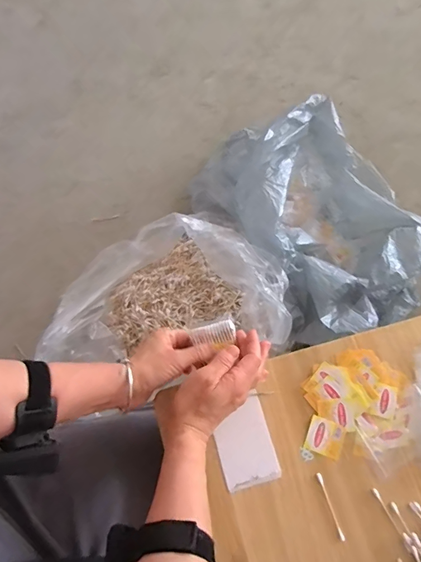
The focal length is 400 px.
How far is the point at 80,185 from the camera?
1.093m

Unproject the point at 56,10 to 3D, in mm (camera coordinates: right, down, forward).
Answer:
(-519, -910, 1347)

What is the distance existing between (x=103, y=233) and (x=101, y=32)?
0.772 meters

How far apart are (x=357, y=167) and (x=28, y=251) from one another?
87.6 centimetres

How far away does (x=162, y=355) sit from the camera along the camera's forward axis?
1.433 ft

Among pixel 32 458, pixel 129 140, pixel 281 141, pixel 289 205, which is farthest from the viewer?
pixel 129 140

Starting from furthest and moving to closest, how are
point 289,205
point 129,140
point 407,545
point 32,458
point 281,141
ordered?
1. point 129,140
2. point 289,205
3. point 281,141
4. point 407,545
5. point 32,458

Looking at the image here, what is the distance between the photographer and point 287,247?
834 mm

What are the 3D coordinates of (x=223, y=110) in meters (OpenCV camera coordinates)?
(0.038, -0.518, 1.219)

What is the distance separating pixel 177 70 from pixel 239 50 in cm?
20.5

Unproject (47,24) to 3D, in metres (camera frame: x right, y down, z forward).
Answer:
(-0.543, -0.853, 1.331)

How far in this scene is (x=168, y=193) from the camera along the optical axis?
42.28 inches

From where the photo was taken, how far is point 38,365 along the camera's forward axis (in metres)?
0.386

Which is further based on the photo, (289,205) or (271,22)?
(271,22)

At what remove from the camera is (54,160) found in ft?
3.750

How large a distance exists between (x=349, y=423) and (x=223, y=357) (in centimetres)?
17.3

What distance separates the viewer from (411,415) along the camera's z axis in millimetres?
470

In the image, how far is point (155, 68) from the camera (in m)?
1.266

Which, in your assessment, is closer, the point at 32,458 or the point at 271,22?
the point at 32,458

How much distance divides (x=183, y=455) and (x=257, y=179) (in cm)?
62.3

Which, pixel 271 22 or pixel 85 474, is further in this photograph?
pixel 271 22

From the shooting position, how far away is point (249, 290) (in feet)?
2.726

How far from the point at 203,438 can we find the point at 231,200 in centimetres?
69.8
